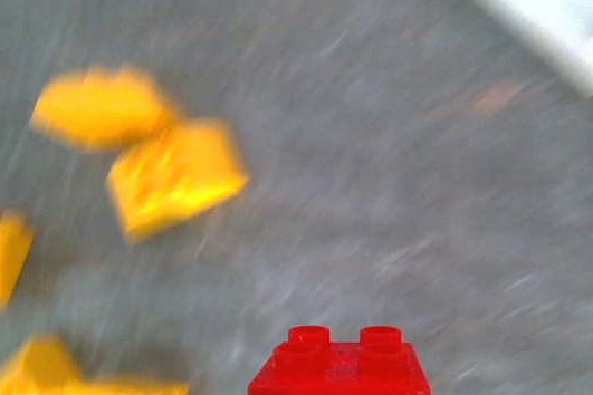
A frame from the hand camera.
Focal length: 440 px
<question>To slide the yellow brick at (24,391) to the nearest side edge of the photo, which way should it move, left or right?
1. right
2. left</question>
<answer>2</answer>
<question>Where should a text box go to avoid covering the yellow brick at (24,391), right or left?
1. right
2. left</question>
<answer>1</answer>
